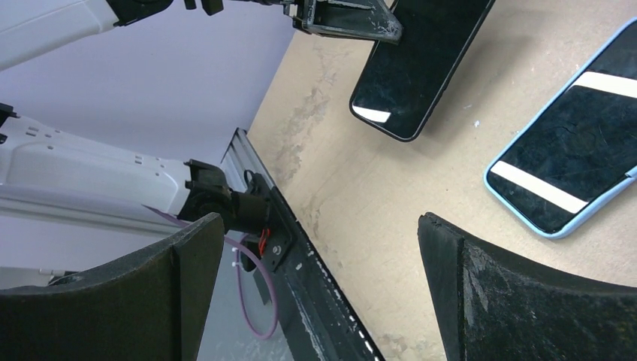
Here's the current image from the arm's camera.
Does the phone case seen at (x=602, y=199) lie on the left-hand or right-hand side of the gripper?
Right
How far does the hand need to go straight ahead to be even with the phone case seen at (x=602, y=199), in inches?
Around 1.5in
